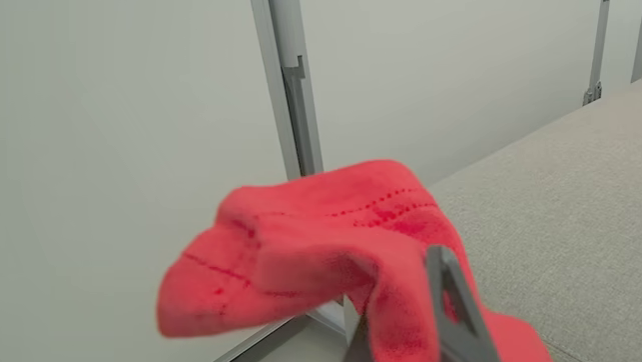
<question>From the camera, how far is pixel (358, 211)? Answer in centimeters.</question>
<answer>It's about 11.0 centimeters away.</answer>
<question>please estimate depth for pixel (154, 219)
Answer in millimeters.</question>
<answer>It's about 704 millimeters away.</answer>
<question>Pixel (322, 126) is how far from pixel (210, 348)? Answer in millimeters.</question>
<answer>Estimated: 402 millimeters.</answer>
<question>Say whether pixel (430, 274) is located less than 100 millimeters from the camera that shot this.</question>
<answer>yes</answer>
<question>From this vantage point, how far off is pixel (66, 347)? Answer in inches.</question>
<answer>26.5 inches from the camera.</answer>
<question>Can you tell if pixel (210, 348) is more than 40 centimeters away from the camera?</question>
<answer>yes</answer>
